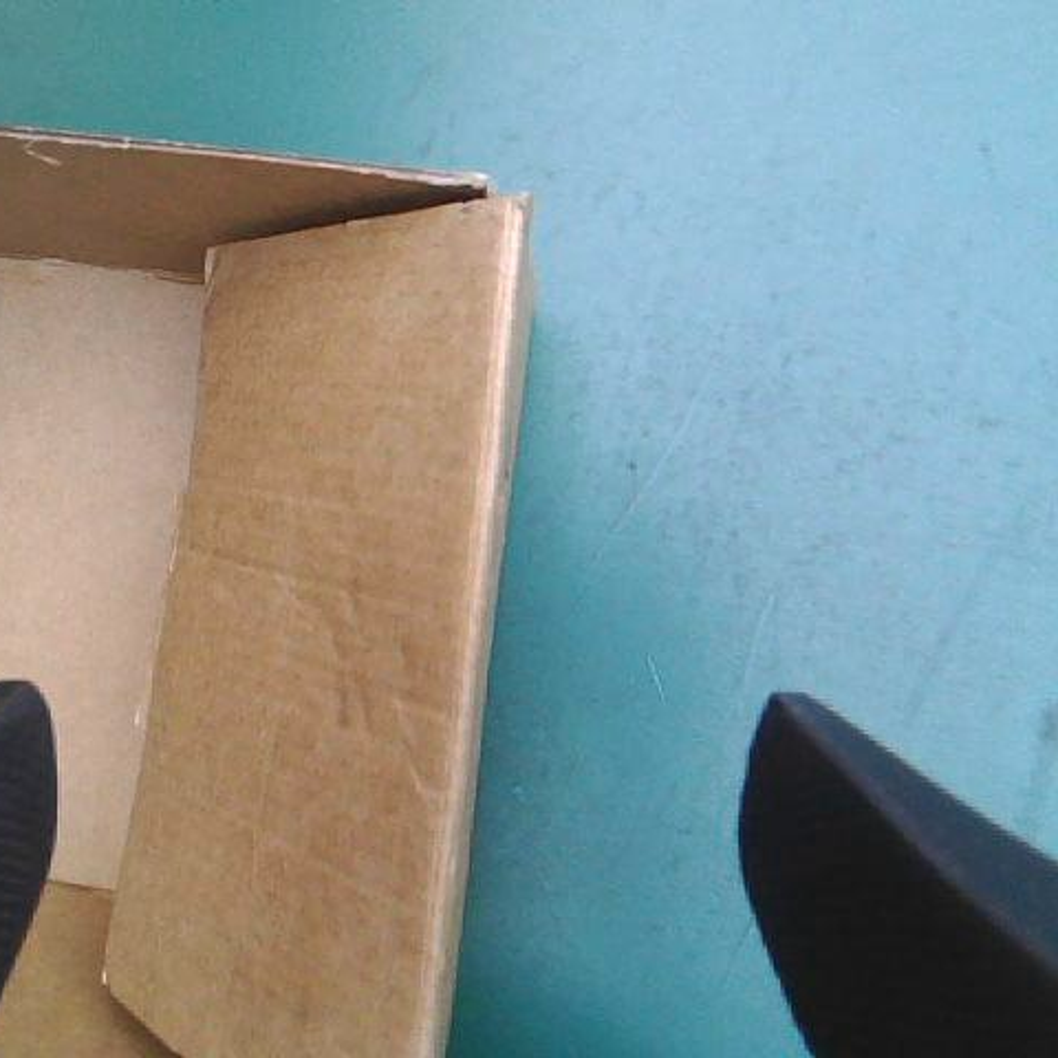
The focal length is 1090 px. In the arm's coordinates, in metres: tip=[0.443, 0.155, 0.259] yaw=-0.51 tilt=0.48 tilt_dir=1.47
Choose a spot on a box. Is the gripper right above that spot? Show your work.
Box: at (124, 424)
Where the gripper would land: (473, 696)
Gap right in the picture ≈ -0.113 m
Gap up in the picture ≈ 0.059 m
Picture right, in the arm's axes = (cos(yaw), sin(yaw)) = (cos(-0.51), sin(-0.51)) = (0.873, -0.488)
Picture up, in the arm's axes = (-sin(yaw), cos(yaw)) = (0.488, 0.873)
Move = gap right × picture right + gap up × picture up = -0.113 × (0.873, -0.488) + 0.059 × (0.488, 0.873) = (-0.070, 0.107) m
New position = tip + move = (0.443, 0.155) + (-0.070, 0.107) = (0.373, 0.262) m
Length of the move = √((-0.070)² + 0.107²) = 0.128 m
Lined up (within 0.02 m)? 0.128 ≥ 0.02, so no
